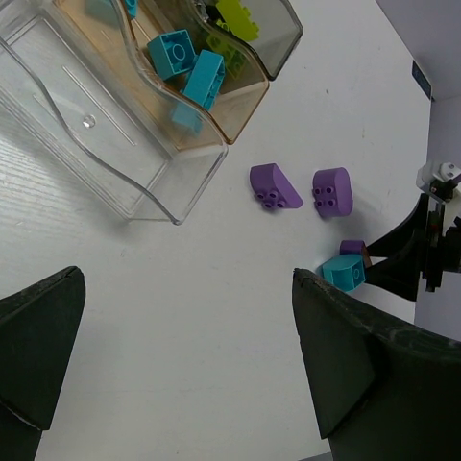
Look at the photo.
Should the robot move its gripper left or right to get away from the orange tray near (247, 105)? left
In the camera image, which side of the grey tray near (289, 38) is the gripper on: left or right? left
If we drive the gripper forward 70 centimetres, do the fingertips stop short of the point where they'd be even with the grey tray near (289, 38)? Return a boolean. false
